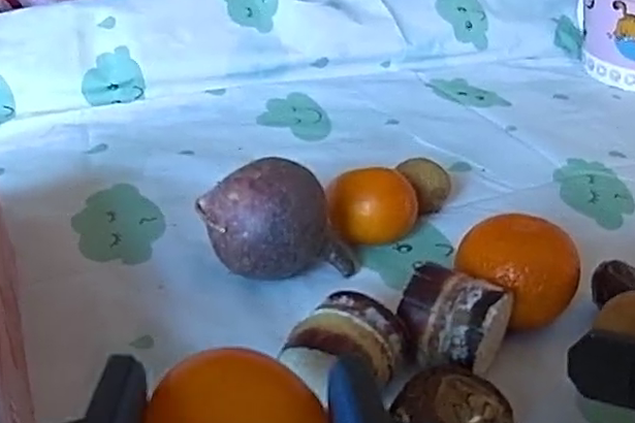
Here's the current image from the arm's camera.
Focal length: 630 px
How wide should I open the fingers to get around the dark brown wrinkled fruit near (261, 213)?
4 cm
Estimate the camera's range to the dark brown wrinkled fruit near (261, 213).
23 cm
